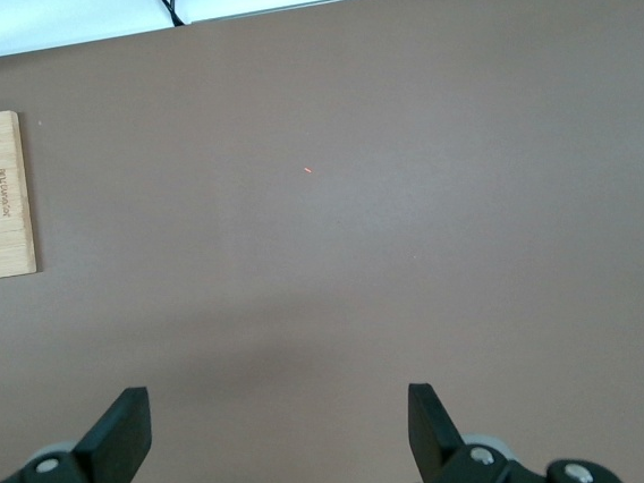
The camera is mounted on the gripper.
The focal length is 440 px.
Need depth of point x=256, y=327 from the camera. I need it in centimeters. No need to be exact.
about 62 cm
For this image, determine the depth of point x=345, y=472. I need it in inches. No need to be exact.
about 24 in
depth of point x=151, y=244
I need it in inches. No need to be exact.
about 24 in
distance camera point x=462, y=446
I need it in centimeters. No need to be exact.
about 11 cm
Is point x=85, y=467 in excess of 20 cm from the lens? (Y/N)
N
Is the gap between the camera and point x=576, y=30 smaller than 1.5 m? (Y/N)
Y
